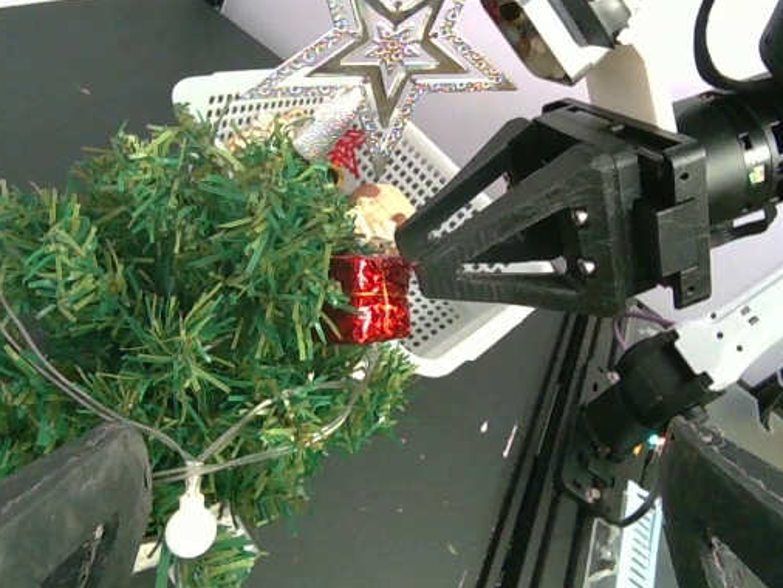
What is the two-direction offset between the gripper axis and the silver star topper? A rough figure will do. Say it as you would aloud.
One centimetre left, five centimetres up.
How far must the end effector travel sideways and vertically to aim directly at the white bulb? A rough figure will do. Say it as you would aloud.
Seven centimetres left, nine centimetres down.
Is the ornament at (373, 280) to the gripper's left or to its right?
Left.
How far to go forward till I'm level with the white bulb? A rough figure will do. Say it as you would aloud.
Six centimetres.
How far forward is the ornament at (373, 280), measured from the fingertips along where the gripper points? A rough figure will do. Say it as you would aloud.
Thirteen centimetres.
